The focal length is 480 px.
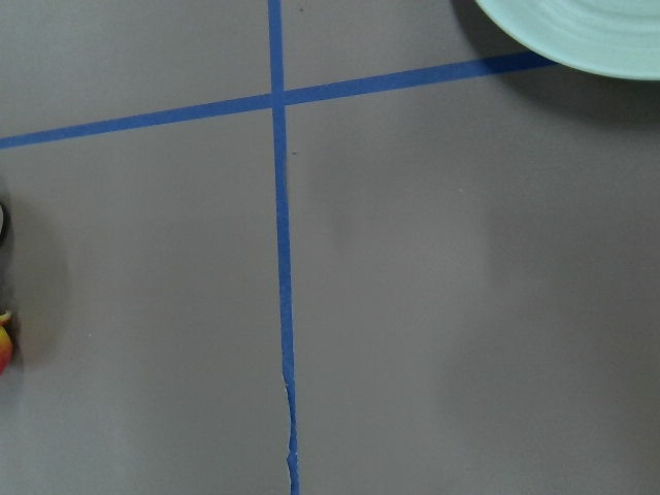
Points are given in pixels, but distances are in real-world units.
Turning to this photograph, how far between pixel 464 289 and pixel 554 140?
0.332ft

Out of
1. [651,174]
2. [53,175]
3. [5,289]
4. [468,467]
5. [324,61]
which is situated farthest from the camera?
[5,289]

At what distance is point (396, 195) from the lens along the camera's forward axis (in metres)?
0.31

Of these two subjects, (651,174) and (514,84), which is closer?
(651,174)

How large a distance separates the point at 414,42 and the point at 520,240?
0.458 feet

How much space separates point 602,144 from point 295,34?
209 mm

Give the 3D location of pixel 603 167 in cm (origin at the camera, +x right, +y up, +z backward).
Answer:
(15.2, 4.3, -26.4)

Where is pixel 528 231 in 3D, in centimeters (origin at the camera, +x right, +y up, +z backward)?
(11.7, 0.8, -28.1)

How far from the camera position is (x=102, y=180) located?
1.334ft

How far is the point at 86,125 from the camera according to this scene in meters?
0.41

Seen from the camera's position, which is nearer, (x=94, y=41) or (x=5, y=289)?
(x=94, y=41)

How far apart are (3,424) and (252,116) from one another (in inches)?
16.10

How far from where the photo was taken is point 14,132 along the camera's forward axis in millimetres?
446

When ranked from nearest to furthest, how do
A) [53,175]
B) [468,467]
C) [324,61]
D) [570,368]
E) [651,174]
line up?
[651,174] → [570,368] → [468,467] → [324,61] → [53,175]

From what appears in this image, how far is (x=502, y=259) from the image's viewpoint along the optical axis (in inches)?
11.31

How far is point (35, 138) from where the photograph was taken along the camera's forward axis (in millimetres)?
436

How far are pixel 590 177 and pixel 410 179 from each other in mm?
102

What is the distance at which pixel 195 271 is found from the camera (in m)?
0.38

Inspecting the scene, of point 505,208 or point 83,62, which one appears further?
point 83,62

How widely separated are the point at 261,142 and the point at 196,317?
0.481 ft

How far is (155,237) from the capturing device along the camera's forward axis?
38.9cm

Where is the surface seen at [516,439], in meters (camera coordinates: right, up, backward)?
(0.114, -0.119, -0.291)

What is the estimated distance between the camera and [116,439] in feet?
1.37
